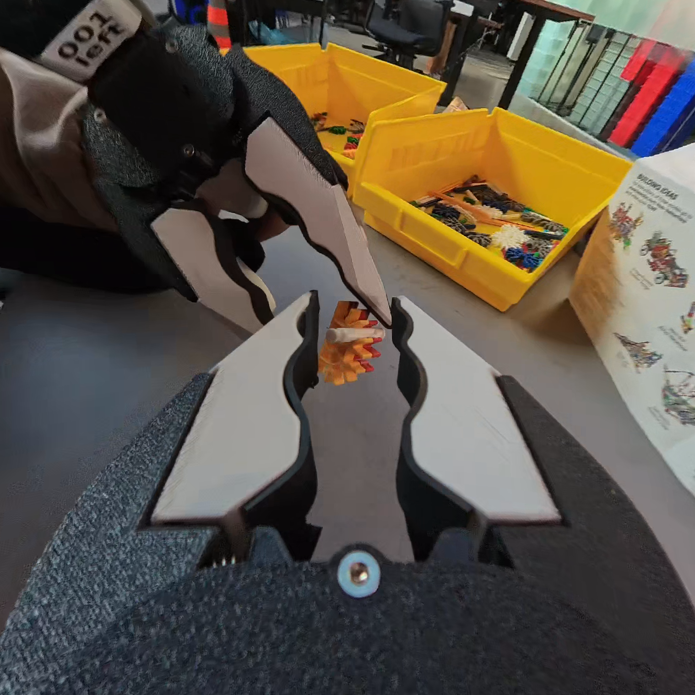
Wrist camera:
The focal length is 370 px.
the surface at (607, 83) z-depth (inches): 159.9
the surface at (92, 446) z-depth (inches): 8.0
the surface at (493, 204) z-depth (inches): 20.0
